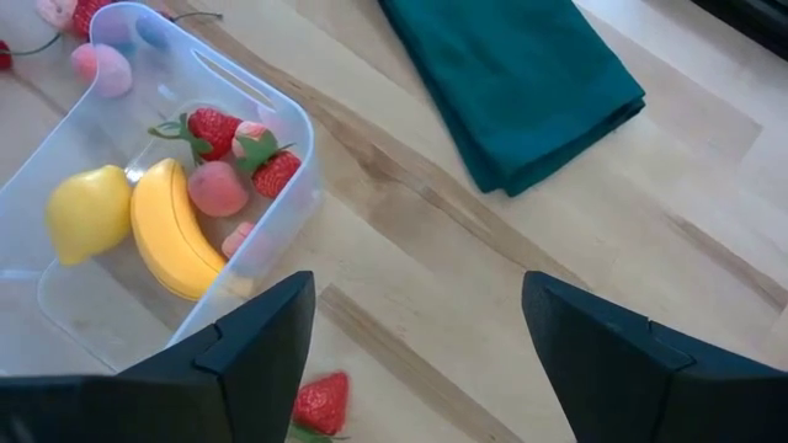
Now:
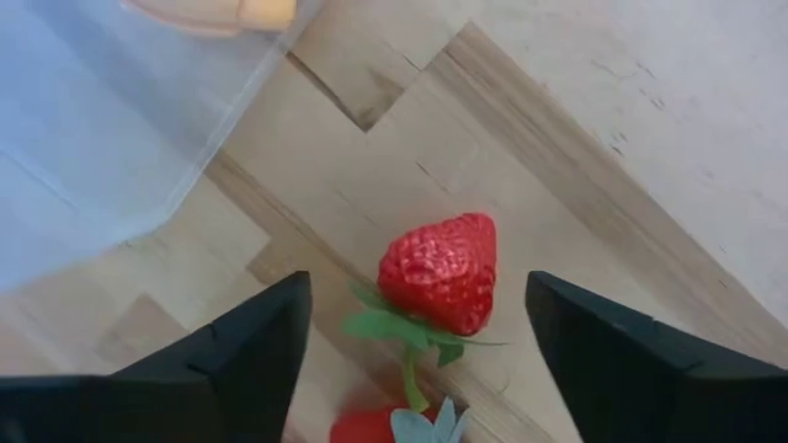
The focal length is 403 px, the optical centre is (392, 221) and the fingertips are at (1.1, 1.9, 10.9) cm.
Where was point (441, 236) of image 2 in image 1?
[316, 387]
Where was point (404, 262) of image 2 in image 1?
[299, 401]
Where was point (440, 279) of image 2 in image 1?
[313, 408]
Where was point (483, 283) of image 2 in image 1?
[334, 408]
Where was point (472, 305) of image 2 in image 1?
[328, 419]
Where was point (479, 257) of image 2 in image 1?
[333, 396]
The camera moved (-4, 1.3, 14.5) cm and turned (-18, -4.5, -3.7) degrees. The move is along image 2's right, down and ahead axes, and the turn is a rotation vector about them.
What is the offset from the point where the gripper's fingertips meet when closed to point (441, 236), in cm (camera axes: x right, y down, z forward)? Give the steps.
In image 1: (316, 387)
Lens distortion: small
Corrected for the turn = (316, 387) rotated by (18, 4.5, 3.7) degrees = (347, 247)
Shift in x = 347 - 441 = -94 px
Pixels from centre = 347 - 392 = -45 px
Depth = (focal length * move right - pixels from centre * move ahead) / shift = (403 * (-4) - (-45) * 14.5) / (-94) = (-1612 - (-652.5)) / (-94) = -959.5 / (-94) = 10.2 cm
Right of the camera = (x - centre x) * depth / focal length = (441 - 392) * 10.2 / 403 = 1.2 cm
Down from the camera = (y - centre y) * depth / focal length = (236 - 221) * 10.2 / 403 = 0.4 cm
Offset = (right, down, depth) - fingertips = (1.2, 0.4, 10.2) - (1.1, 1.9, 10.9) = (0.1, -1.5, -0.7) cm
Would closing now pinch that exact spot? maybe
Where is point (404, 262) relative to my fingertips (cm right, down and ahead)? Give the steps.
In image 1: (299, 401)
Lens distortion: small
Corrected for the turn = (299, 401) rotated by (18, 4.5, 3.7) degrees = (332, 258)
Shift in x = 332 - 404 = -72 px
Pixels from centre = 332 - 392 = -60 px
Depth = (focal length * move right - pixels from centre * move ahead) / shift = (403 * (-4) - (-60) * 14.5) / (-72) = (-1612 - (-870)) / (-72) = -742 / (-72) = 10.3 cm
Right of the camera = (x - centre x) * depth / focal length = (404 - 392) * 10.3 / 403 = 0.3 cm
Down from the camera = (y - centre y) * depth / focal length = (262 - 221) * 10.3 / 403 = 1.0 cm
Offset = (right, down, depth) - fingertips = (0.3, 1.0, 10.3) - (1.1, 1.9, 10.9) = (-0.8, -0.9, -0.6) cm
Would closing now pinch that exact spot? yes
